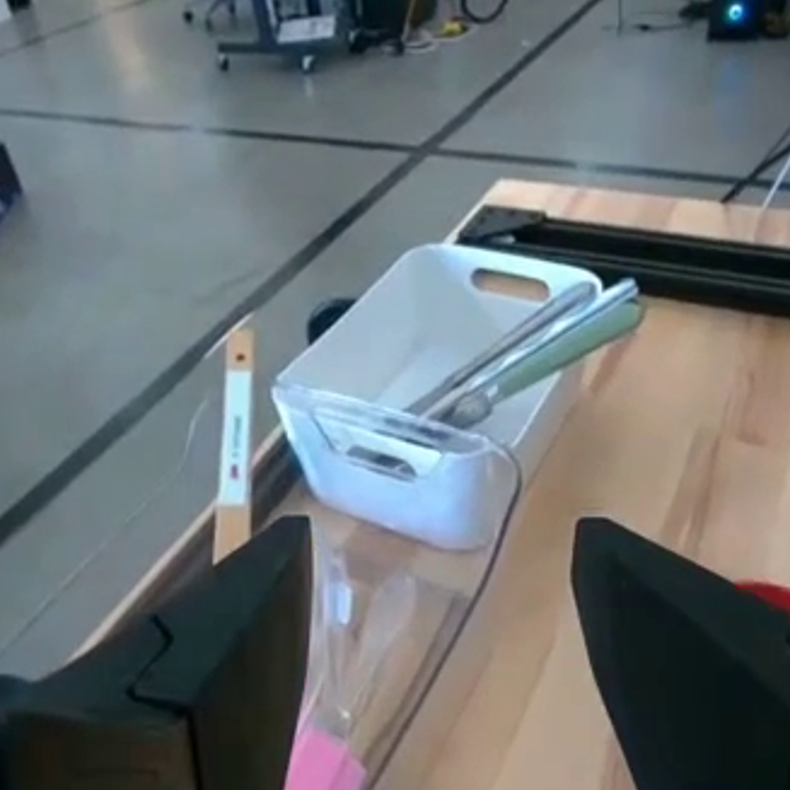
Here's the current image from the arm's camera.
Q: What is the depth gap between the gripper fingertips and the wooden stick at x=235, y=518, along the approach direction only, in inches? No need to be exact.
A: Approx. 9 in
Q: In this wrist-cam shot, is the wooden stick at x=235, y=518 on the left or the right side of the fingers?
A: Left
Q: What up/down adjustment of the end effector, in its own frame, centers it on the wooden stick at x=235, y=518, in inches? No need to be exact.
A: Down by 5 in
